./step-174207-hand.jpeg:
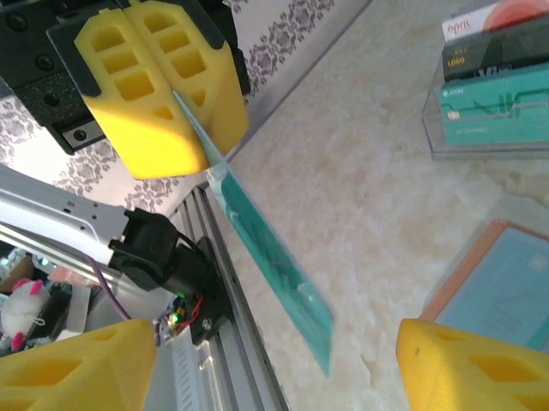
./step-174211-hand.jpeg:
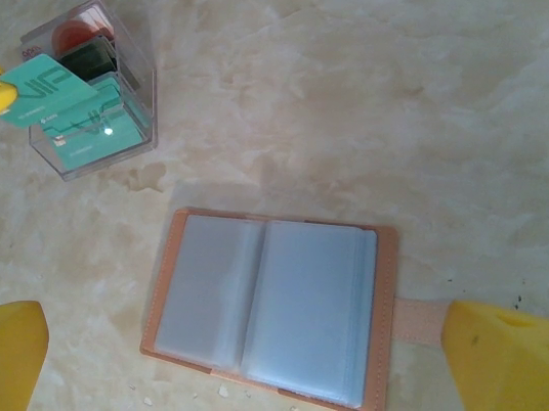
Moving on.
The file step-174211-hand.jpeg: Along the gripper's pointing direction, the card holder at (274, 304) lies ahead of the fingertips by 11.7 cm.
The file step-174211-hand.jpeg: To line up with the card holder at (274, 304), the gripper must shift right.
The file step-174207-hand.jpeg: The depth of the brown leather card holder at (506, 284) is 22.9 cm.
